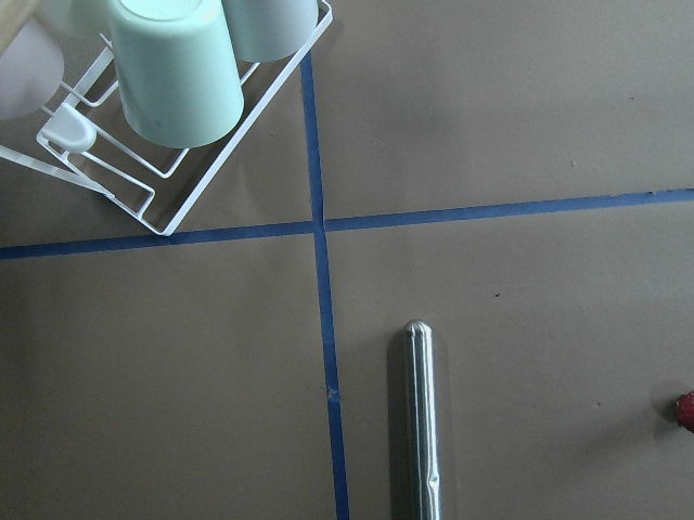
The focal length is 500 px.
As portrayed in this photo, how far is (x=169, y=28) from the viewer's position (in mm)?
252

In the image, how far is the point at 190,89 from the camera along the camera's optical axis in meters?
0.28

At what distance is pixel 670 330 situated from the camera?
0.39 metres

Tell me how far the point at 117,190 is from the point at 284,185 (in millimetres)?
135

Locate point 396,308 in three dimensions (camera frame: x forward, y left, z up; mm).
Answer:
(398, -39, -36)

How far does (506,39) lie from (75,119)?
1.066 feet

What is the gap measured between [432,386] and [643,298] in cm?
18.1

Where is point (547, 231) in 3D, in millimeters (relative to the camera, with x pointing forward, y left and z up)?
(398, -157, 25)

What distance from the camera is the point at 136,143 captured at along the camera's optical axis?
408 mm

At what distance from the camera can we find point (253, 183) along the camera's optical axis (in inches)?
15.98

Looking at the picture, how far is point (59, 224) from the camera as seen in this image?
408 millimetres

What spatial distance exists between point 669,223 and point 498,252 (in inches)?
5.37

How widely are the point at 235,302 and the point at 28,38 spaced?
220mm

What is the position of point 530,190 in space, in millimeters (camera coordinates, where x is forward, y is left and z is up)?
(400, -145, 58)

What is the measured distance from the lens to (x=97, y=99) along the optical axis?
1.345 ft

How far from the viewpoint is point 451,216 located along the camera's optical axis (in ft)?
1.31

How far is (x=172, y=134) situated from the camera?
304mm

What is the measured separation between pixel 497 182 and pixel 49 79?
32.7 centimetres
